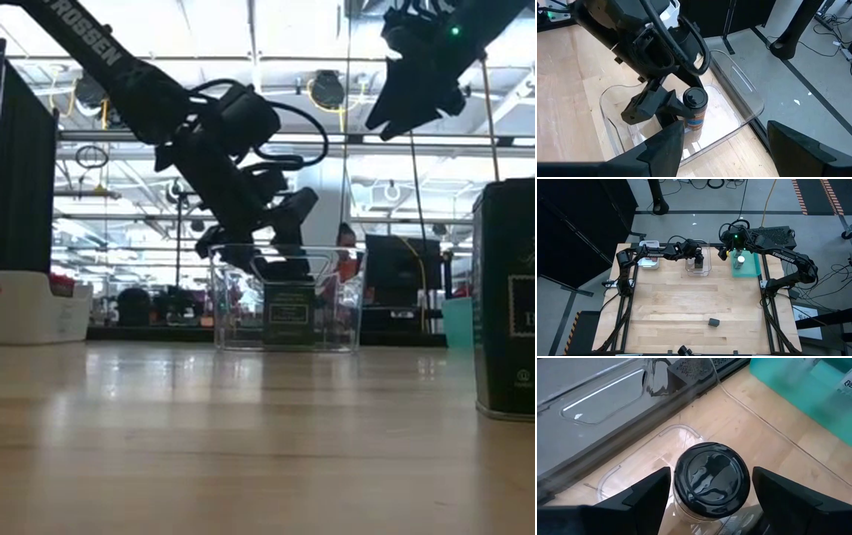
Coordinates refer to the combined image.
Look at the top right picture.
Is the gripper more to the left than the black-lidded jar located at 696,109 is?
no
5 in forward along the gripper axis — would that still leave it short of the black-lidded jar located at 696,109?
yes
